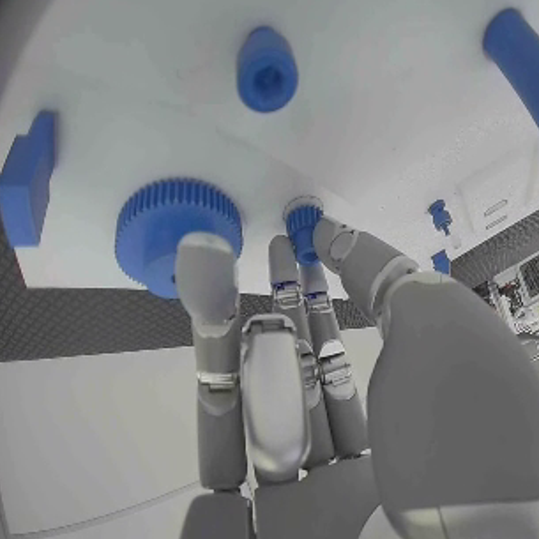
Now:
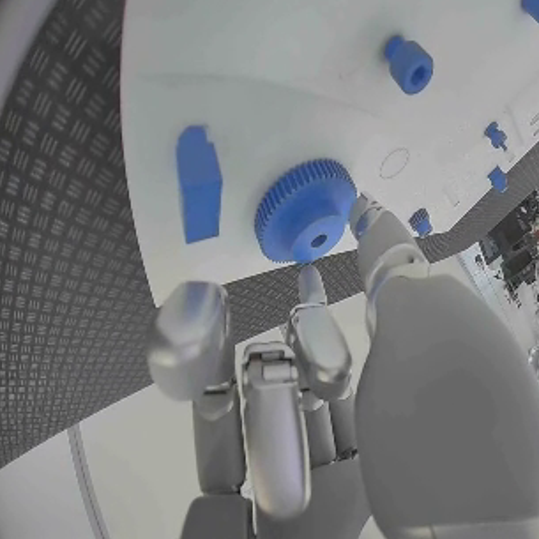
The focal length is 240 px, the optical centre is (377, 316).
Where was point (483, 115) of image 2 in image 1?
[427, 189]
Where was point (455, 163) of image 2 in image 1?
[387, 233]
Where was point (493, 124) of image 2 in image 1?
[440, 202]
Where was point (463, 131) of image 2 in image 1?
[401, 200]
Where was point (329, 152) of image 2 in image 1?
[205, 177]
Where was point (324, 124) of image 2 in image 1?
[197, 138]
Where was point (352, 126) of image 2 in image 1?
[237, 150]
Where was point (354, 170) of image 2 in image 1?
[241, 206]
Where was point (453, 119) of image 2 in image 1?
[383, 179]
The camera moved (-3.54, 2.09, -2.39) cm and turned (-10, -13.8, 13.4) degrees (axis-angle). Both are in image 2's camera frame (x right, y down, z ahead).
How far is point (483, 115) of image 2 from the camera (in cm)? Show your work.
Match in image 1: (427, 189)
Lens distortion: too large to triangulate
Depth ≈ 14.7 cm
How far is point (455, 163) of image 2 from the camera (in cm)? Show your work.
Match in image 1: (387, 233)
Lens distortion: too large to triangulate
Depth ≈ 19.1 cm
